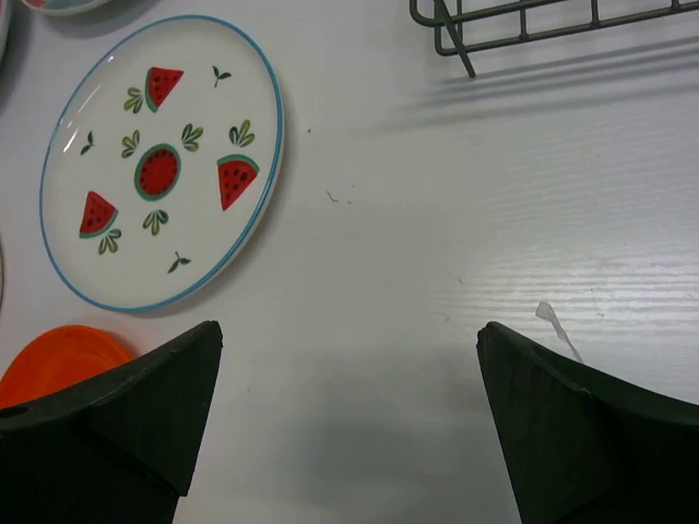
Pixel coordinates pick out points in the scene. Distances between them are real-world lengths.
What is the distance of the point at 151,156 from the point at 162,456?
25.5cm

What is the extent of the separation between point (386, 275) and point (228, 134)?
14.5 centimetres

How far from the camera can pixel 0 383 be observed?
0.298 meters

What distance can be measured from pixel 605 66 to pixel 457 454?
198 millimetres

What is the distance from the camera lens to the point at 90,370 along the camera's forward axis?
0.930 feet

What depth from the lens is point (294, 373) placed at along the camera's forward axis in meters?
0.235

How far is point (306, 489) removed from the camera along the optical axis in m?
0.221

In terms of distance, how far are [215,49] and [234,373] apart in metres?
0.222

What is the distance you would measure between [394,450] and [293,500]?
6.3 cm

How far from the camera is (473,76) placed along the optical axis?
228 mm

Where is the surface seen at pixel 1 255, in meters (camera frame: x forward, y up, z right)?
(0.346, 0.009, -0.290)

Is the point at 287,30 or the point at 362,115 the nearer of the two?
the point at 362,115

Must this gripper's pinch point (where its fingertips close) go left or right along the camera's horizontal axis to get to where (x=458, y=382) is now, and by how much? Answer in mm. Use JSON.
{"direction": "right", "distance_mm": 51}

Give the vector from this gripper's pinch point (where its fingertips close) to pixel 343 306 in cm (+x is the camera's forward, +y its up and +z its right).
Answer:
(8.3, 0.1, -0.5)

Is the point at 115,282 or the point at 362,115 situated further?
the point at 115,282

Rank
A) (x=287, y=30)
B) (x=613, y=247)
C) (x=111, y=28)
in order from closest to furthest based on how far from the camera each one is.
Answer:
(x=613, y=247) < (x=287, y=30) < (x=111, y=28)

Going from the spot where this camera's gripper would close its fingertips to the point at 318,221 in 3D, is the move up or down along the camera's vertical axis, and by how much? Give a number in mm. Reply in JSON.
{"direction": "up", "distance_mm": 48}

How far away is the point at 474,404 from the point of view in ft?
0.655

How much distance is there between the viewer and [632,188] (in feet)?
0.629

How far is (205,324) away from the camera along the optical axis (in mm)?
139

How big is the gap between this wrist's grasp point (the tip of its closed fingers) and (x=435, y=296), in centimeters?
7.9

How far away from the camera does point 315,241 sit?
9.64 inches

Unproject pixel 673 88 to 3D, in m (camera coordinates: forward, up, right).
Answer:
(0.193, 0.081, 0.143)

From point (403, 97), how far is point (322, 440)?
192mm

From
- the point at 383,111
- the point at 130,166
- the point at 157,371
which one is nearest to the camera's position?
the point at 157,371

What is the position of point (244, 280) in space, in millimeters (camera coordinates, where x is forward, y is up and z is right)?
(257, -8, -68)
